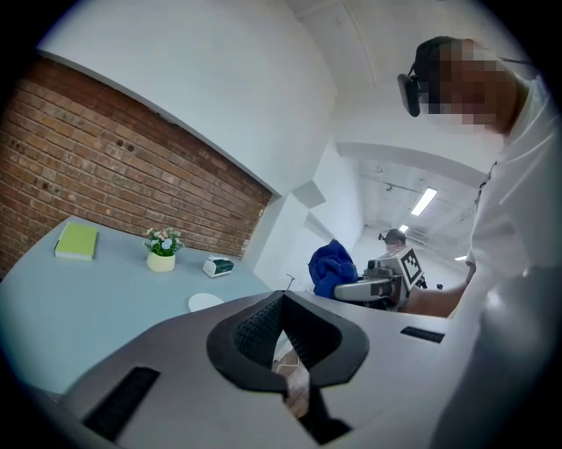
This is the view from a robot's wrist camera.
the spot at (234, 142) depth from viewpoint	25.5 in
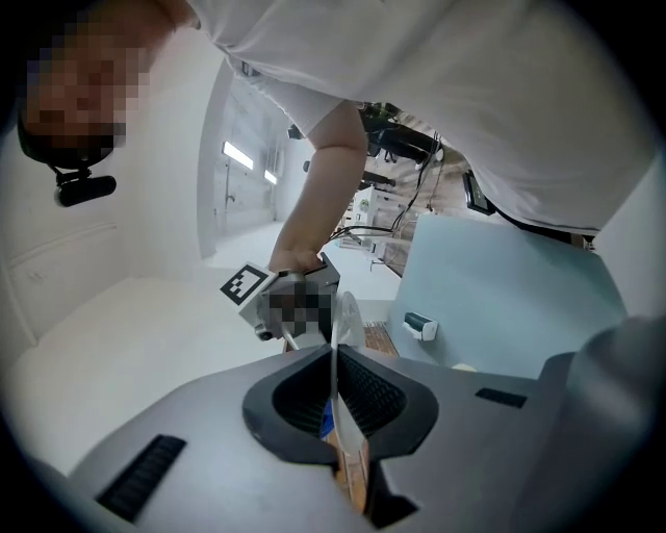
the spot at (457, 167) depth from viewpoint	51.8 in
